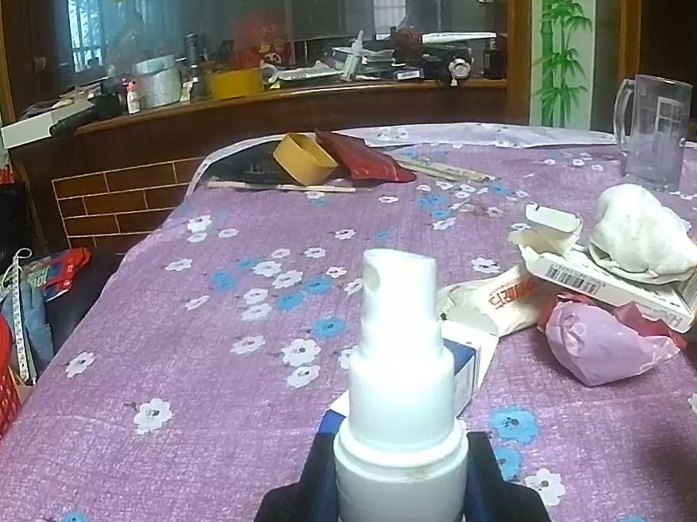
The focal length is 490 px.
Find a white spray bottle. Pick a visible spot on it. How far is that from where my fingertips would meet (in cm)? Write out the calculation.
Where the fingertips would meet: at (401, 448), depth: about 13.1 cm
White spray bottle: at (403, 440), depth: about 9.4 cm
Ahead = object depth - fingertip depth = 9.4 - 13.1 = -3.7 cm
Right of the fingertips: about 0.1 cm
Down from the fingertips: about -1.1 cm
Total distance = sqrt(ahead^2 + right^2 + down^2) = sqrt((-3.7)^2 + 0.1^2 + (-1.1)^2) = 3.9 cm
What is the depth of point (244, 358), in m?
0.284
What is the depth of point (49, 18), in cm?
89.0
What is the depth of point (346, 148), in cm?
59.7
